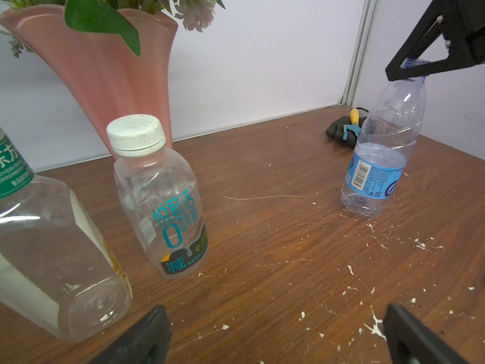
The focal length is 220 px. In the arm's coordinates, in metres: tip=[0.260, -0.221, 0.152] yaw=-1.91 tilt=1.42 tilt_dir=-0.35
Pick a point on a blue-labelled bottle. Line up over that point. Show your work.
Blue-labelled bottle: pixel (378, 164)
Where the gripper would land: below the picture
Offset right in the picture ≈ 0.144 m
Offset up in the picture ≈ 0.207 m
Picture right, in the arm's axes = (cos(yaw), sin(yaw)) = (cos(-1.91), sin(-1.91)) = (-0.333, -0.943)
Picture up, in the arm's axes = (-sin(yaw), cos(yaw)) = (0.943, -0.333)
Move = offset right × picture right + offset up × picture up = 0.144 × (-0.333, -0.943) + 0.207 × (0.943, -0.333) = (0.147, -0.205) m
New position = tip + move = (0.260, -0.221) + (0.147, -0.205) = (0.407, -0.426) m
Distance to move = √(0.147² + (-0.205)²) = 0.252 m
Lined up already (within 0.02 m)? 0.252 ≥ 0.02, so no
